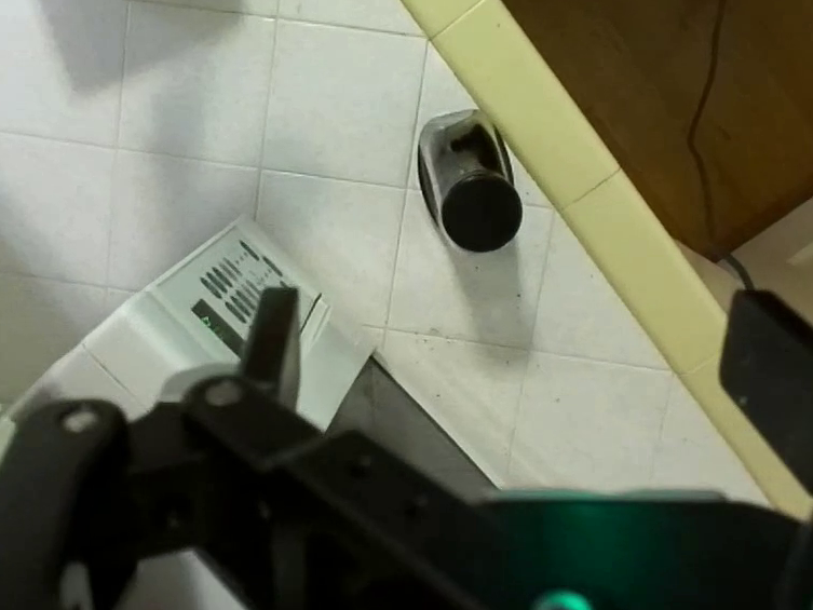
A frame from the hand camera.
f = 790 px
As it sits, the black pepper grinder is 184 millimeters tall.
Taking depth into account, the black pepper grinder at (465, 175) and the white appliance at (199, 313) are 148 millimeters apart.
